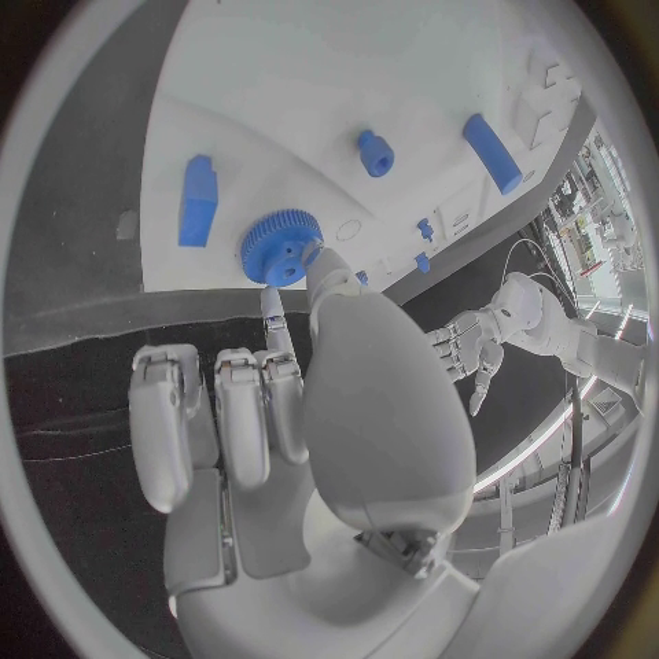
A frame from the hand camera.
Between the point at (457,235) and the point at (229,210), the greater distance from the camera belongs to the point at (457,235).
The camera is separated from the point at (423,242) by 23.5 cm.
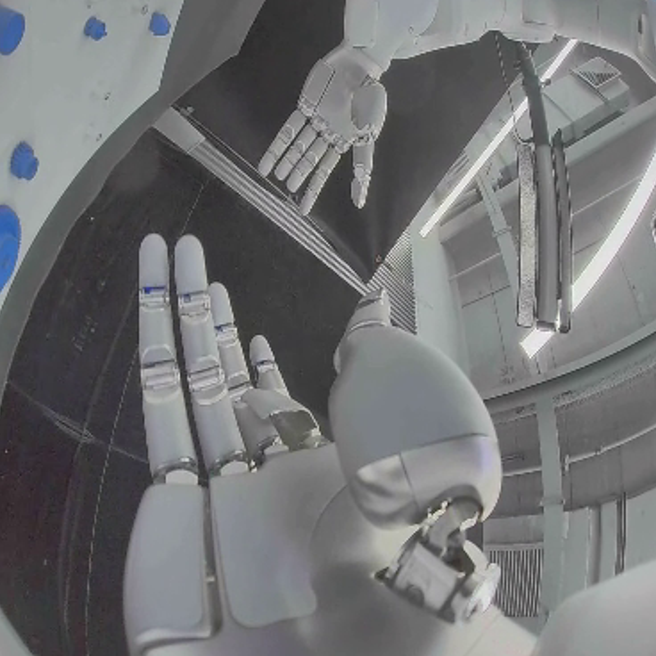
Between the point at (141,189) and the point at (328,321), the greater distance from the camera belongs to the point at (328,321).
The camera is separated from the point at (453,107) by 85.7 cm.
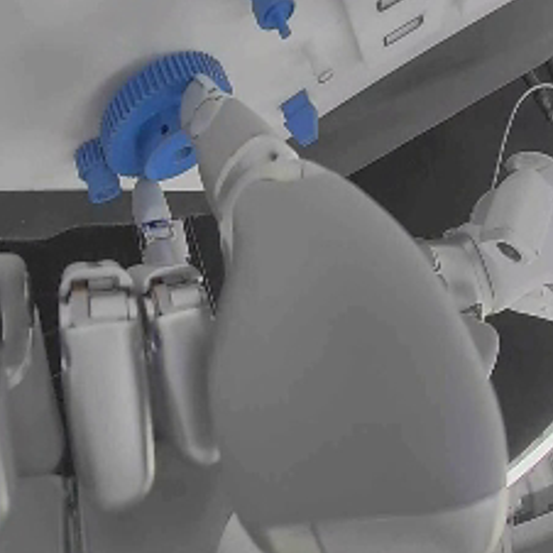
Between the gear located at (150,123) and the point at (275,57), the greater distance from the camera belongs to the point at (275,57).
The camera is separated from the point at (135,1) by 8.0 cm.
